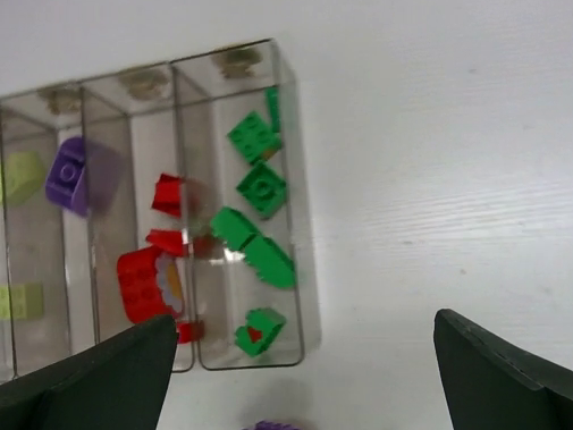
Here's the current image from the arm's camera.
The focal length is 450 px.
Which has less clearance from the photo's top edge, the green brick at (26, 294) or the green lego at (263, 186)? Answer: the green lego
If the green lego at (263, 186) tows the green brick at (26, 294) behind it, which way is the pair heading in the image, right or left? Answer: right
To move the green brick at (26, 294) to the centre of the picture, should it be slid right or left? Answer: right
